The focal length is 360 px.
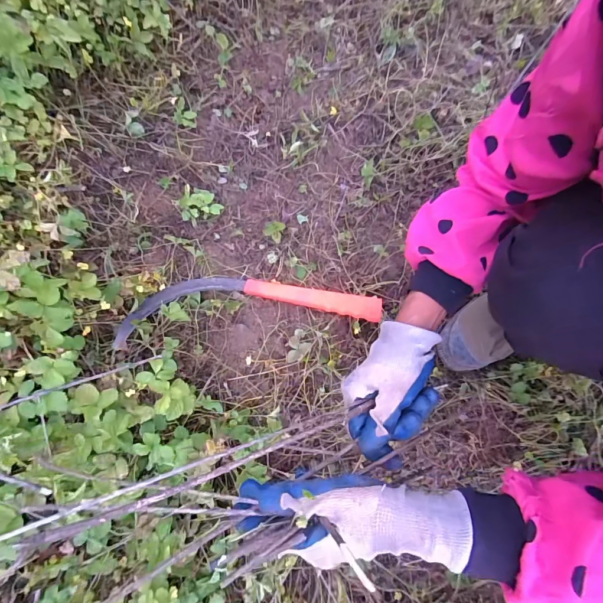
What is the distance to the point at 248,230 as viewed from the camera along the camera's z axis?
1.849 ft

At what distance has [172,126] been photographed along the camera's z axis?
529 millimetres

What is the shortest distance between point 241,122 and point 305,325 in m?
0.353

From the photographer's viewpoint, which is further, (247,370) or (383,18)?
(383,18)

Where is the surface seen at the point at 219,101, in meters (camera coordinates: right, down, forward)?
(-0.133, -0.325, 0.575)

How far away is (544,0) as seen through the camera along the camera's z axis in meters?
0.630

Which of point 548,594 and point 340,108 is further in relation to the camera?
point 340,108

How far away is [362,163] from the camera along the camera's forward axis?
22.68 inches

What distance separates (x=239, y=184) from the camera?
569 mm

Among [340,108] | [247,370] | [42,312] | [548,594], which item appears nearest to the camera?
[548,594]

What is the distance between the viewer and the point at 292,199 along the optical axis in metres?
0.559

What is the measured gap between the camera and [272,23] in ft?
2.020

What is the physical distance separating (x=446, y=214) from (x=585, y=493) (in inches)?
10.00

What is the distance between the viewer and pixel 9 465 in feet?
1.240

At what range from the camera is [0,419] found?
15.15 inches

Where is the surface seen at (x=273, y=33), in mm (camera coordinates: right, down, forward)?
(-49, -468, 619)

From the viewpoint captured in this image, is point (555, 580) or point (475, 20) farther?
point (475, 20)

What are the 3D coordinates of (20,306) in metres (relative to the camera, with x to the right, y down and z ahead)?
(-0.275, 0.005, 0.349)

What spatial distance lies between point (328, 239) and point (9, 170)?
1.252 feet

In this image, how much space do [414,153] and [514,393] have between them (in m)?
0.382

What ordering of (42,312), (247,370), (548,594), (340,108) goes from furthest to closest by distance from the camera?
(340,108), (247,370), (42,312), (548,594)

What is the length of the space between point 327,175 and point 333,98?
5.34 inches

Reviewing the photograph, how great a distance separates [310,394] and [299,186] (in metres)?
0.317
